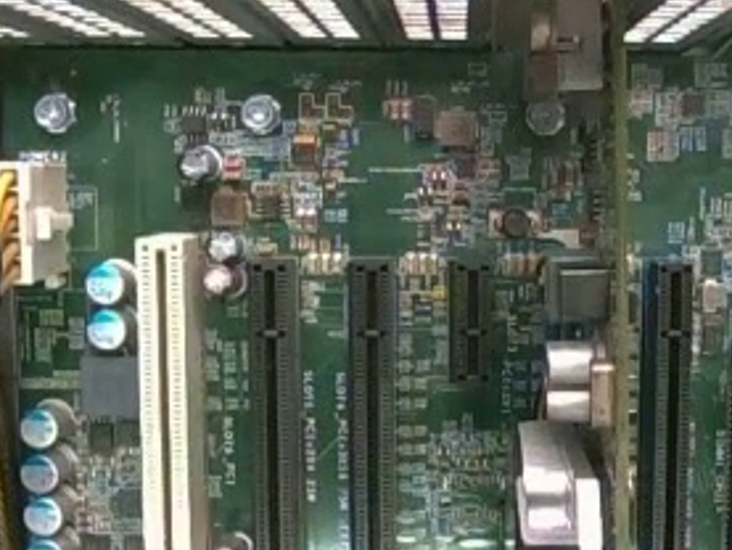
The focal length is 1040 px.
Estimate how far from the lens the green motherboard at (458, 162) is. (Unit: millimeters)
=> It's 217 millimeters away.
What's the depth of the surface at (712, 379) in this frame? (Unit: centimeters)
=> Somewhere near 21.5 centimeters.
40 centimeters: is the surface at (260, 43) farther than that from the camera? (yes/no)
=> no
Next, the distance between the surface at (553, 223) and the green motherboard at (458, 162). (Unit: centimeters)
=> My estimate is 2.4 centimeters.
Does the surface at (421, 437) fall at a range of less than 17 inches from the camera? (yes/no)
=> yes
